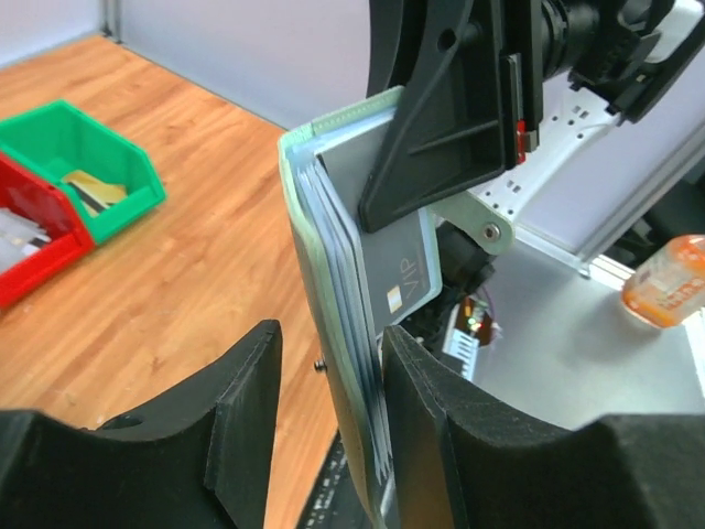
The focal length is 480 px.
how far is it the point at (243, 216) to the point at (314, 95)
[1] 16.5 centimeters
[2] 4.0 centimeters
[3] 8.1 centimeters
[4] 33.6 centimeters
[4] 33.6 centimeters
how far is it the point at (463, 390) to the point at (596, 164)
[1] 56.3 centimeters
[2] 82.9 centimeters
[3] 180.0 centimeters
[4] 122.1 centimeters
[2] 82.9 centimeters
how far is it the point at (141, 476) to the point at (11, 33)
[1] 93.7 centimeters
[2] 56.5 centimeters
[1] 93.7 centimeters
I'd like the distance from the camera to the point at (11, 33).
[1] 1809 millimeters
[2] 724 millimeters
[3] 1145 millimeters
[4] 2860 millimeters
[2] 724 millimeters
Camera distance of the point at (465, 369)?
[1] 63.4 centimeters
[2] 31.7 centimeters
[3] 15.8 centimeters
[1] 63.4 centimeters
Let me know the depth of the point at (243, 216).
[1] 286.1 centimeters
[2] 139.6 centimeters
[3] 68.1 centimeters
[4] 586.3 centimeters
[3] 68.1 centimeters
